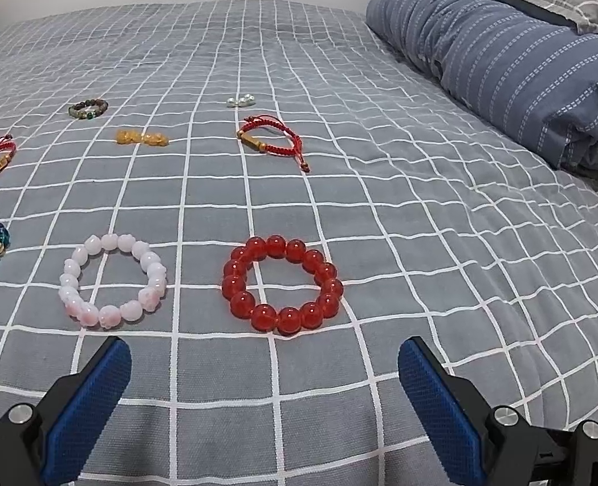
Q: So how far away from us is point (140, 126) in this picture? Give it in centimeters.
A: I'd estimate 33.9 cm.
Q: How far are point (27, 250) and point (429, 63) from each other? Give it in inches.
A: The distance is about 33.1 in.
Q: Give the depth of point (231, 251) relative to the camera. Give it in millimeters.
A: About 225 mm.
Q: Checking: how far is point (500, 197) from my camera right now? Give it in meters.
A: 0.327 m or so.
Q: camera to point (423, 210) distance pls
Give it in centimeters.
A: Somewhere near 29.0 cm.
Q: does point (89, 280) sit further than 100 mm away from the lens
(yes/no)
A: Yes.
